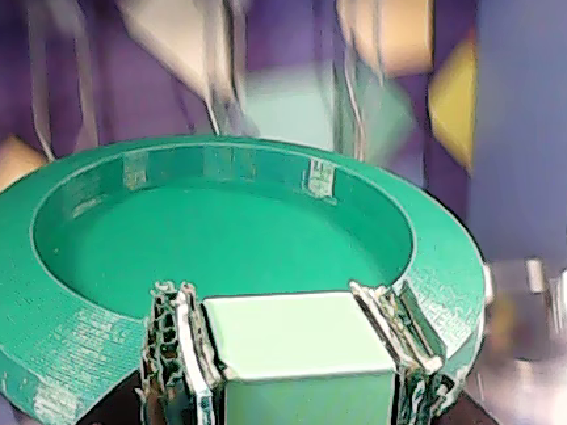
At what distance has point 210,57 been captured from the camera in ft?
1.225

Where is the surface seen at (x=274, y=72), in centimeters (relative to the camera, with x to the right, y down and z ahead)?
(-0.4, -6.4, 39.3)

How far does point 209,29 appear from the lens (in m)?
0.369

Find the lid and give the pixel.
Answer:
(126, 268)

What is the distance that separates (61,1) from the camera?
331mm

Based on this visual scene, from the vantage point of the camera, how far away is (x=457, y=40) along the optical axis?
0.441 m

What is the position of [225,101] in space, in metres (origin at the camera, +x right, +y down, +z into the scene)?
(-0.026, -0.049, 0.384)

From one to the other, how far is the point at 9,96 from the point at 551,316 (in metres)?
0.238

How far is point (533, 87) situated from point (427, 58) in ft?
0.184

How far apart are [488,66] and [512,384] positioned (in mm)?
182

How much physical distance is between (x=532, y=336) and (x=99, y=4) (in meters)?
0.222

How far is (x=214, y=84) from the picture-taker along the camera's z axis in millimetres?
378

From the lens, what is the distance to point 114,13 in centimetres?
34.5

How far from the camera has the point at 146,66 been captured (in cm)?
35.9

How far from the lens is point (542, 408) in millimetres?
329
